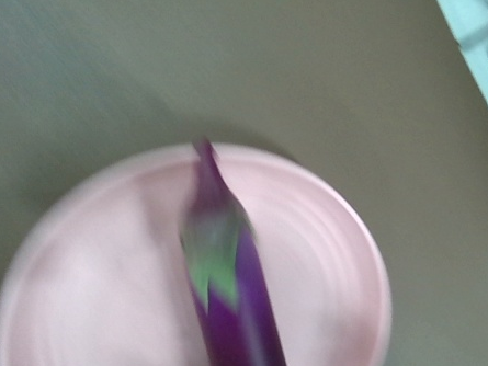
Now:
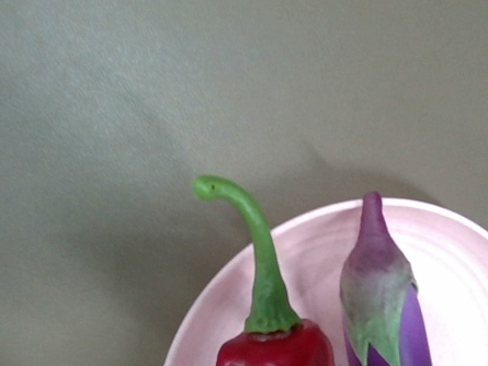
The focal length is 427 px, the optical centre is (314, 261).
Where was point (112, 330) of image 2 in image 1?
out of view
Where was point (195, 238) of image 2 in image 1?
[36, 186]
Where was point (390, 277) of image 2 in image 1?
[223, 223]
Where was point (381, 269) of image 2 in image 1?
[214, 215]
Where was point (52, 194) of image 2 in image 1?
out of view
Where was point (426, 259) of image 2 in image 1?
[277, 207]
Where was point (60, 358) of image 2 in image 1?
out of view
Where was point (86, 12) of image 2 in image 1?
out of view
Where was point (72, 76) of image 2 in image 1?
out of view
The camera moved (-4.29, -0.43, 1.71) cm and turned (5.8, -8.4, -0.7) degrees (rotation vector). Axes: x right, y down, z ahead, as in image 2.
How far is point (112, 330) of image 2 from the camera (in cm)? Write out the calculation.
Match in image 1: out of view, so can't triangulate
Estimated depth ≈ 19.2 cm
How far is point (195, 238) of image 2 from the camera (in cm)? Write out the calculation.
Match in image 1: (36, 186)
Lens distortion: small
Corrected for the turn = (36, 186) rotated by (-5.8, 8.4, 0.7) degrees = (121, 231)
Shift in x = 121 - 195 = -74 px
Pixels from centre = 121 - 314 = -193 px
Depth = (focal length · move right - pixels from centre · move ahead) / shift = (427 · (-4.29) - (-193) · 1.71) / (-74) = (-1831.83 - (-330.03)) / (-74) = -1501.8 / (-74) = 20.3 cm
